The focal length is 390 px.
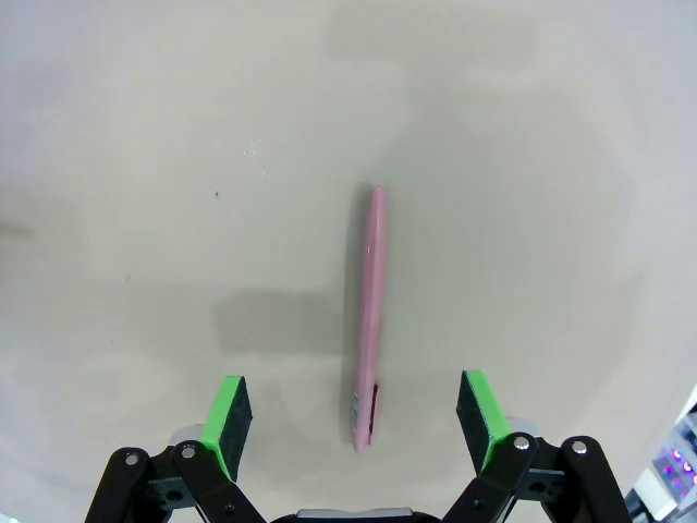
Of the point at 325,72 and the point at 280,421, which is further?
the point at 280,421

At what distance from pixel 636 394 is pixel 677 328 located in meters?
0.055

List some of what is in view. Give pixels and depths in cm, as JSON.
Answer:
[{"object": "dark red pen", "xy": [371, 316], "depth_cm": 17.0}]

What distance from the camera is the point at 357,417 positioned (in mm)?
195

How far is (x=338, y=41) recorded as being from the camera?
129 millimetres

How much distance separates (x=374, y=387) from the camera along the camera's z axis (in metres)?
0.189

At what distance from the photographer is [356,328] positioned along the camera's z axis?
17.8 centimetres

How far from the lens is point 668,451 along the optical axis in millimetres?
481

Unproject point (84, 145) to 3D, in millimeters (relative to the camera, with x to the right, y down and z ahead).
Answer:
(-113, -54, 137)

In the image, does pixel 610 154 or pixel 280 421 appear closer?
pixel 610 154

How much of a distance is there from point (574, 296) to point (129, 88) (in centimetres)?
22.4

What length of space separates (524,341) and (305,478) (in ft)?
0.504

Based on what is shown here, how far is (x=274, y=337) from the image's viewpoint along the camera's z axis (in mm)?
178

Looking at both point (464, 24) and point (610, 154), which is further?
point (610, 154)

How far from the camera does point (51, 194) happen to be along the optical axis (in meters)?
0.144

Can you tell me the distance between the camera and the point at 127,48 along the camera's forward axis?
12.3 cm

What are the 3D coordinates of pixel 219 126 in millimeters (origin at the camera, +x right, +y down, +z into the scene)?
(-49, -55, 139)

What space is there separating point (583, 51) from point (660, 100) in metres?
0.053
